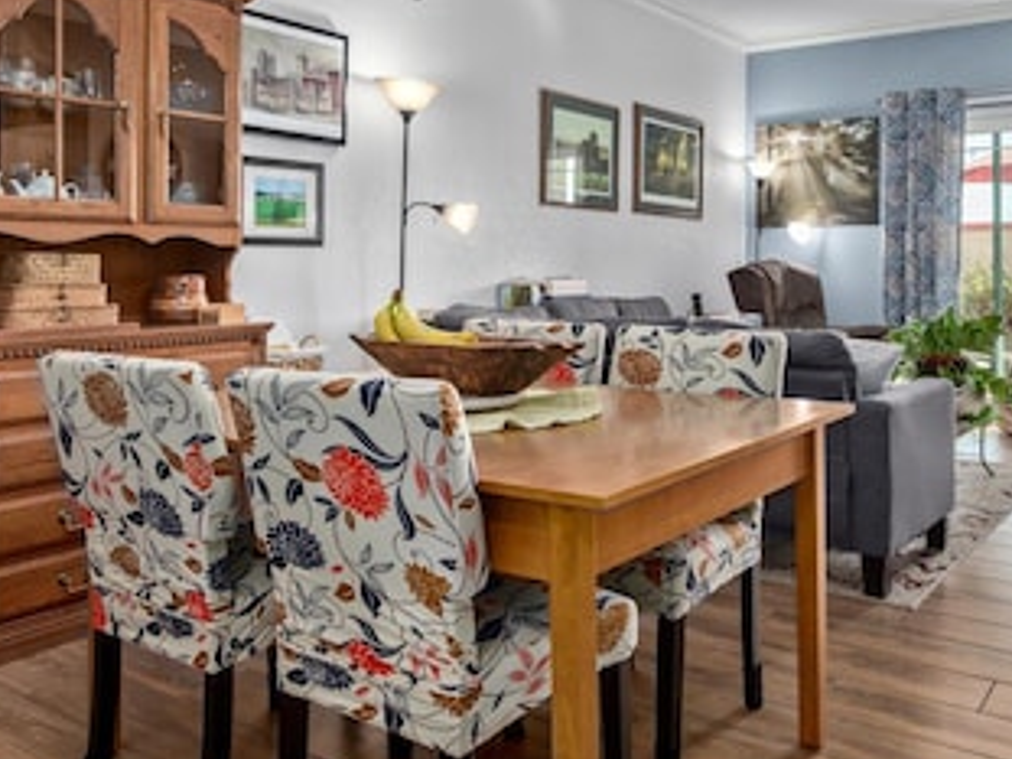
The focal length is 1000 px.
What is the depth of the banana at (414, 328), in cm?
213.3
